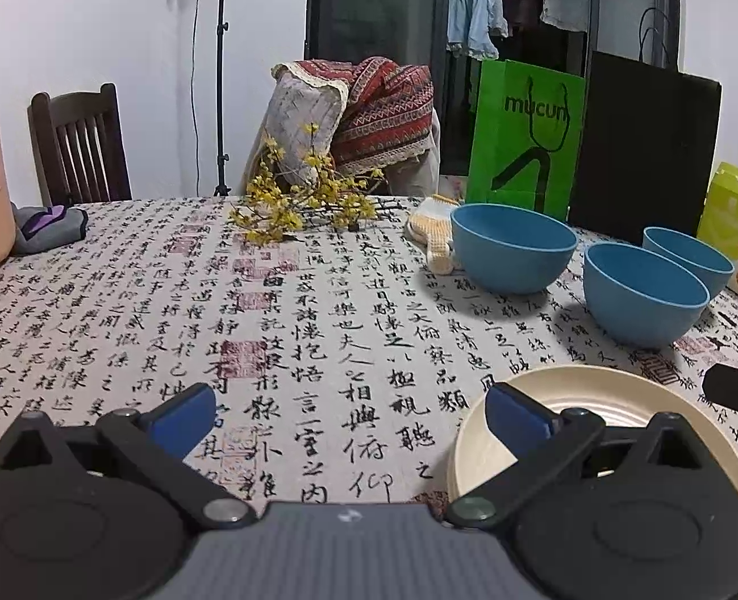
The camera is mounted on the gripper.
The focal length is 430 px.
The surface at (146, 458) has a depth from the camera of 7 cm.
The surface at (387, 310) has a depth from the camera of 41 cm.
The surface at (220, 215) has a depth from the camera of 63 cm.
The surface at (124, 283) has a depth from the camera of 42 cm.
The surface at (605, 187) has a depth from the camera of 65 cm.
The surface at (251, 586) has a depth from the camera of 4 cm.
